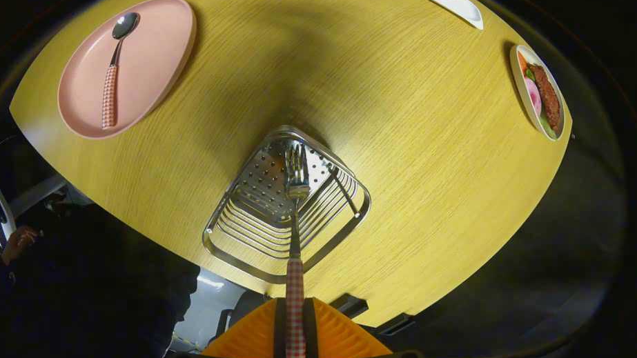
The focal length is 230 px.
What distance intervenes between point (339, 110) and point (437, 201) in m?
0.17

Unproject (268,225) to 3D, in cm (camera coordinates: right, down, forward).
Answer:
(-5.6, 5.9, 24.2)

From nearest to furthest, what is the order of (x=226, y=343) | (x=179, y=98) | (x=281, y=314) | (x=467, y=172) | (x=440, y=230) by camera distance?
(x=226, y=343)
(x=281, y=314)
(x=179, y=98)
(x=467, y=172)
(x=440, y=230)

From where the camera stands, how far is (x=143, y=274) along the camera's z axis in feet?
0.89

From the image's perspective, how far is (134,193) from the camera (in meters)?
0.21

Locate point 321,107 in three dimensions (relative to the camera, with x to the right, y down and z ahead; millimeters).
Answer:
(4, -78, 204)

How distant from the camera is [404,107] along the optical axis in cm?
20.6

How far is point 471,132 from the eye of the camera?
0.22 m

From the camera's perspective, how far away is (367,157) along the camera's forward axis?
225 millimetres

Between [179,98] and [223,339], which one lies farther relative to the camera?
[179,98]

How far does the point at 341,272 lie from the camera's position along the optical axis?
284mm

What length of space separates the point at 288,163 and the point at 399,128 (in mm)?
117

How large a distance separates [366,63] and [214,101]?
148 millimetres

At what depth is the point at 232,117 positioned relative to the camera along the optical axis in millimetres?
199

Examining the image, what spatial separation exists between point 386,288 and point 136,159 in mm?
406

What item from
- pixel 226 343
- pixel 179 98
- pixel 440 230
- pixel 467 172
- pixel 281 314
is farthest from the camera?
pixel 440 230

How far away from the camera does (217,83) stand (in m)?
0.18

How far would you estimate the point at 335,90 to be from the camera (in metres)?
0.20

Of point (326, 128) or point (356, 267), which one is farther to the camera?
point (356, 267)

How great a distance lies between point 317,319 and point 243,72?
230mm

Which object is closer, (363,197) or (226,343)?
(226,343)

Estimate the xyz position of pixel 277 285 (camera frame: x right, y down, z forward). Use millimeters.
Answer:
(-56, 170, 278)

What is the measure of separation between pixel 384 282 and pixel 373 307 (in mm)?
84
